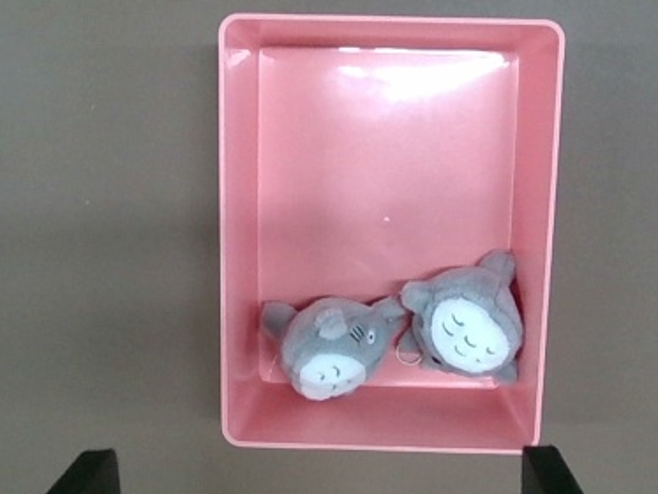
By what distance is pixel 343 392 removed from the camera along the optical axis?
56.5 centimetres

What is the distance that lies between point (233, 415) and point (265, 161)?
0.690 feet

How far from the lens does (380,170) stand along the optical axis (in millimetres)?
582

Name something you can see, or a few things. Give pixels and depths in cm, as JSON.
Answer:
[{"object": "pink bin", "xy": [388, 251], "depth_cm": 59.5}]

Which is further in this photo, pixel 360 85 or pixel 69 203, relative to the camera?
pixel 69 203

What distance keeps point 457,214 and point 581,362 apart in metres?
0.17

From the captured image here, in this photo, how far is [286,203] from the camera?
1.949 feet

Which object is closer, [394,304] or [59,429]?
[394,304]

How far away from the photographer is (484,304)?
0.53 metres

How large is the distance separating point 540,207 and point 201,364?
329 mm

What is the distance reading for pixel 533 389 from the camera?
516 mm

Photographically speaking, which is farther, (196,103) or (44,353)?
(44,353)

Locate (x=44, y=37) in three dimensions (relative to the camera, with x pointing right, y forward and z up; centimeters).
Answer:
(-24.1, 58.2, 17.8)

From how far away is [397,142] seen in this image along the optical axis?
57.6 centimetres

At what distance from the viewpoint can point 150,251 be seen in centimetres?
61.1

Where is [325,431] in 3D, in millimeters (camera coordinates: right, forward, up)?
(-2, 547, -145)

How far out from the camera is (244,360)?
57.1cm

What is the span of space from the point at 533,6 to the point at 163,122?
0.33 metres
